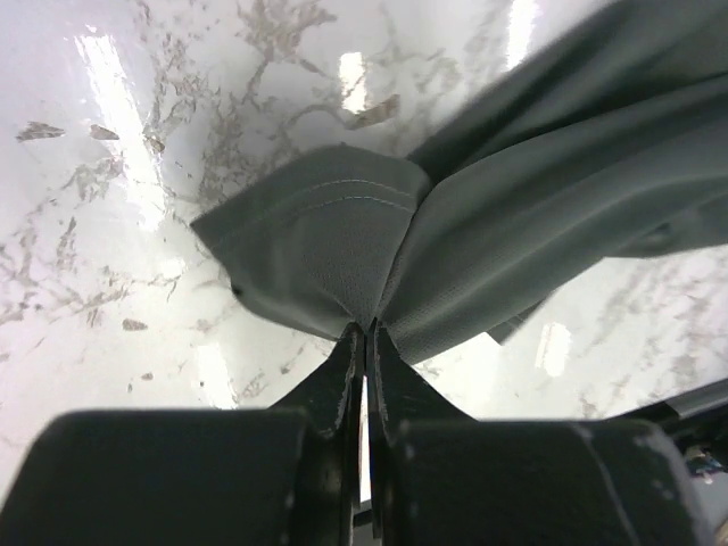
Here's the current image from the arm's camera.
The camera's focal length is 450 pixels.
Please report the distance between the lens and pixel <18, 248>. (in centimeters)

17.6 cm.

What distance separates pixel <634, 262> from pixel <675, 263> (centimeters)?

I'd say 4.1 cm.

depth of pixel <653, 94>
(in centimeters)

Approximately 21.9 cm.

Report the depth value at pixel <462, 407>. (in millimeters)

Roughly 326 mm.

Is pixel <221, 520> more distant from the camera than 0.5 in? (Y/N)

Y

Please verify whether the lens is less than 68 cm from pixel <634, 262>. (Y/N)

Y

